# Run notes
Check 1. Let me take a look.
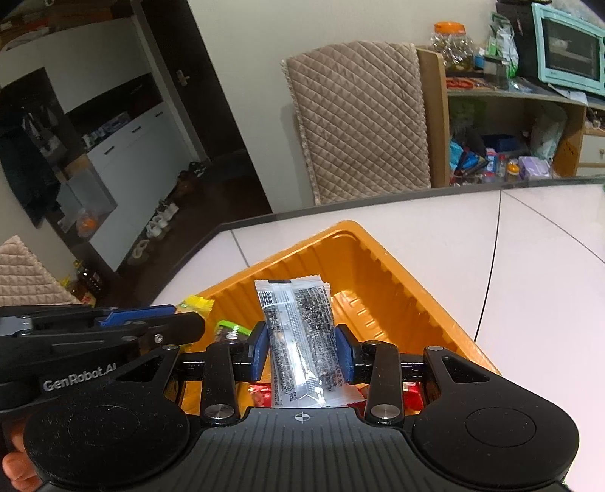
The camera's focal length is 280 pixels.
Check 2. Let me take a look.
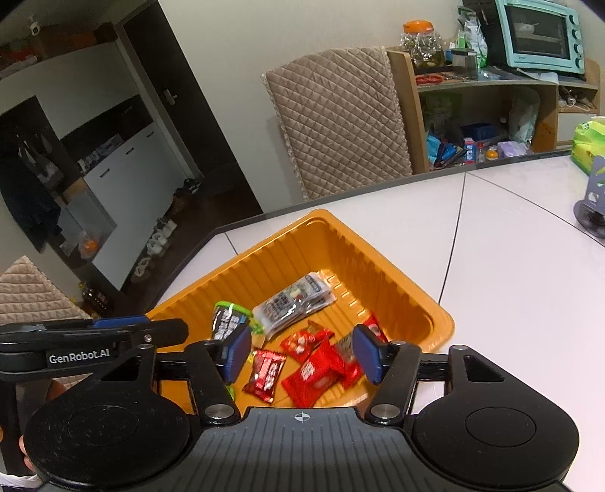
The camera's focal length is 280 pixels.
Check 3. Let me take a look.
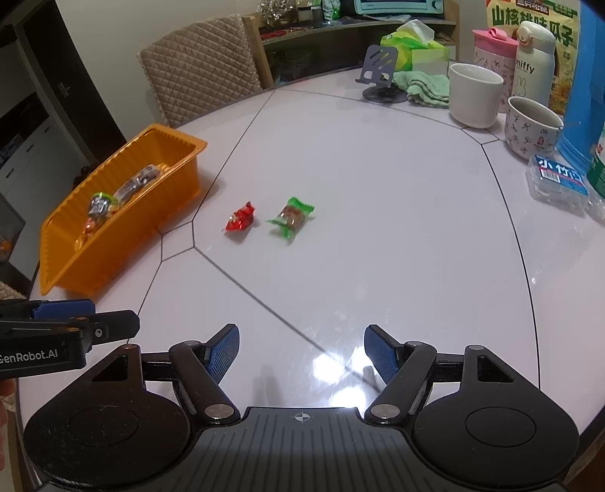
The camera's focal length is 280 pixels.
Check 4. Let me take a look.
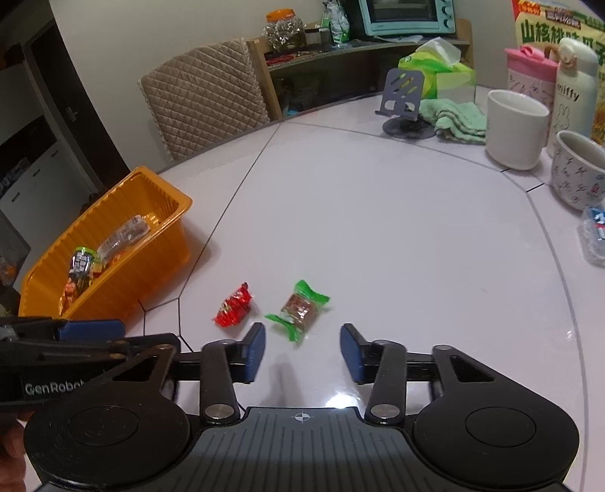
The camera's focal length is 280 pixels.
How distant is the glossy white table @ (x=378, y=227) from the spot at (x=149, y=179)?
Approx. 28.9 centimetres

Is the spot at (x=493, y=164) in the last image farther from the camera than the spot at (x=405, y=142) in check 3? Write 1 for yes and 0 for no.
0

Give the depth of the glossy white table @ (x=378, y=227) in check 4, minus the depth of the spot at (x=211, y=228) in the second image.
-181.9 centimetres

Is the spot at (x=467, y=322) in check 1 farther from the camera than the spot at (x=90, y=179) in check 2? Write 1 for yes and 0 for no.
0

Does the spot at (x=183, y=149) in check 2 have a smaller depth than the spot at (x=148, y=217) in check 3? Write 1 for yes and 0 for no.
0

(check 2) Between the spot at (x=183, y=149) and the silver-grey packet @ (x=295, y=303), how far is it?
Approx. 300.0 centimetres

